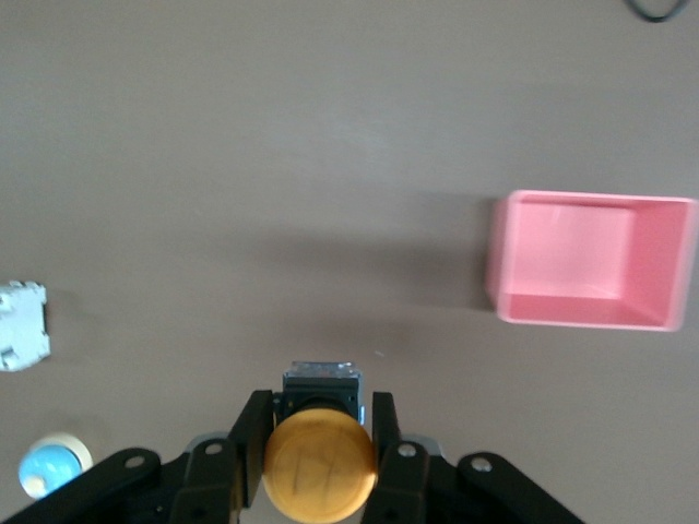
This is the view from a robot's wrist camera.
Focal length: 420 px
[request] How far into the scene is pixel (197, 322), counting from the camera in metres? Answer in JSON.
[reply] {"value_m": 0.433}
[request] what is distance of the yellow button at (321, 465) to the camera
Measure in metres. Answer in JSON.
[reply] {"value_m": 0.137}
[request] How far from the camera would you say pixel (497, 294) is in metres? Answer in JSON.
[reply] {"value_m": 0.391}
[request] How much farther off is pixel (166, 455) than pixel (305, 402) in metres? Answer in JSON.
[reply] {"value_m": 0.291}
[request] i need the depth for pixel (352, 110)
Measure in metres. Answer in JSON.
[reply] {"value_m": 0.394}
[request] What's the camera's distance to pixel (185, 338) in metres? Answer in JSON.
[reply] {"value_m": 0.437}
